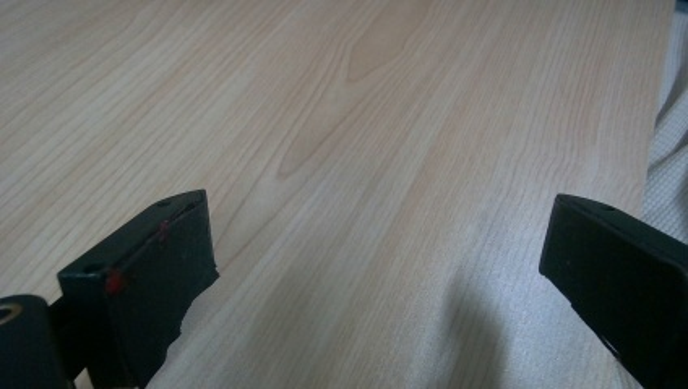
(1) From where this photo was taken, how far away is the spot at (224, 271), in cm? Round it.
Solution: About 12 cm
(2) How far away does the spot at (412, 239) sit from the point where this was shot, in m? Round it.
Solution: About 0.12 m
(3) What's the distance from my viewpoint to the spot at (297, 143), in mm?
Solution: About 146 mm
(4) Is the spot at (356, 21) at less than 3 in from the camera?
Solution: No
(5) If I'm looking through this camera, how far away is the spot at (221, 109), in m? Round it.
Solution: About 0.16 m
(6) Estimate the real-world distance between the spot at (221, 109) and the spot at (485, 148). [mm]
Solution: About 115 mm
